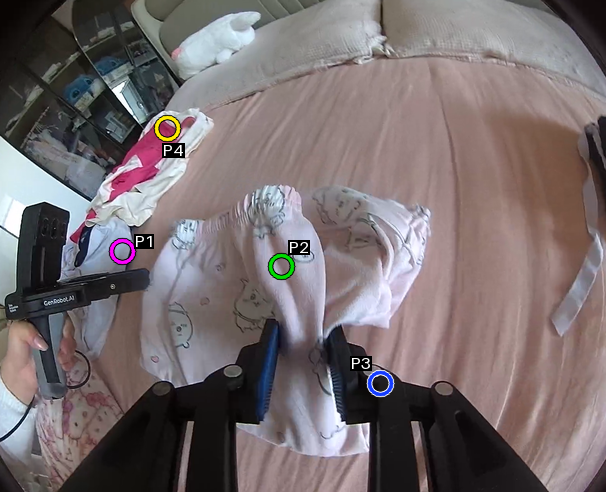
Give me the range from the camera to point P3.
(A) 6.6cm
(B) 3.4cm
A
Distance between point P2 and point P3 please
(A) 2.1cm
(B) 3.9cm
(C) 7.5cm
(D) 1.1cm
C
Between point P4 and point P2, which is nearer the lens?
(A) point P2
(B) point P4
A
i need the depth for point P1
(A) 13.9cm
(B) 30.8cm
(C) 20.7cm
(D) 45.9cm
B
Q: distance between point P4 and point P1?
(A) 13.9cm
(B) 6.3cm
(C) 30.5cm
C
